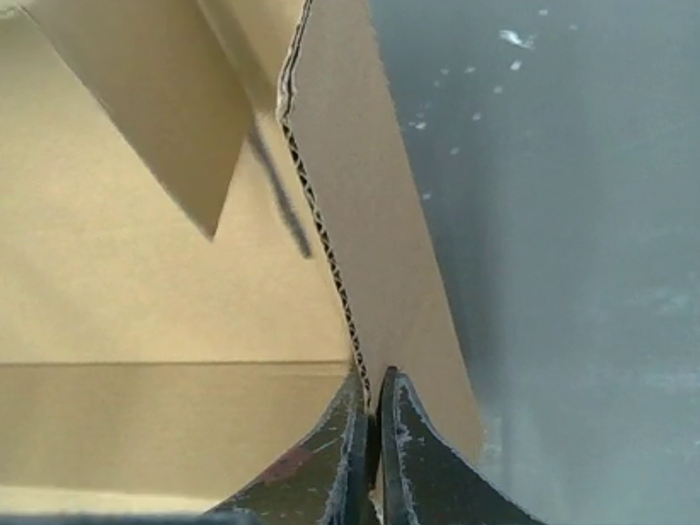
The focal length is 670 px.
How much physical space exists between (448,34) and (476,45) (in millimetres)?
12

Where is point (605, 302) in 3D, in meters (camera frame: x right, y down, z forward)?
(0.095, 0.015, 0.241)

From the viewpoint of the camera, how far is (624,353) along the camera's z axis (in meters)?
0.238

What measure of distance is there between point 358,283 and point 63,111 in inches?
4.36

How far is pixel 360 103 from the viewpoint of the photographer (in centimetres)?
14.3

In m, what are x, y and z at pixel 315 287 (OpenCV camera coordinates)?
(-0.012, 0.009, 0.241)

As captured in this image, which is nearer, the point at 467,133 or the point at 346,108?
the point at 346,108

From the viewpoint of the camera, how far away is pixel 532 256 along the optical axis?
0.252m

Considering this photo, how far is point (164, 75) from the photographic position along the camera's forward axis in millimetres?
161

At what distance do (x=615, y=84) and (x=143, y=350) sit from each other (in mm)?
220

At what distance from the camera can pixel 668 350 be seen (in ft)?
0.763

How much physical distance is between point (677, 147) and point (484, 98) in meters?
0.075

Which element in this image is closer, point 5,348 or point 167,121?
point 167,121

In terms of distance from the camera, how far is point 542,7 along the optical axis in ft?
0.848

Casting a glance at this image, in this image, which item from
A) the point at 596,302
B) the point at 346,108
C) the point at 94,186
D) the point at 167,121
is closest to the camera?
the point at 346,108

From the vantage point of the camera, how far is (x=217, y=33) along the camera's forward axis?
0.179 m

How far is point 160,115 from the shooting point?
0.159m

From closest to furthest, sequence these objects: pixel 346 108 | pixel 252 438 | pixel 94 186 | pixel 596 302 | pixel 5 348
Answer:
pixel 346 108, pixel 94 186, pixel 596 302, pixel 252 438, pixel 5 348

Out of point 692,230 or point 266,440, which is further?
point 266,440

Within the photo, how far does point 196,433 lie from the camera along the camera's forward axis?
0.273 m

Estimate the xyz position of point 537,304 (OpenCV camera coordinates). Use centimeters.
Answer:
(7.2, 1.6, 25.0)

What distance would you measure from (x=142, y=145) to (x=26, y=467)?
20.1 cm

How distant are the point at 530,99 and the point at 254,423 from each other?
0.167 meters
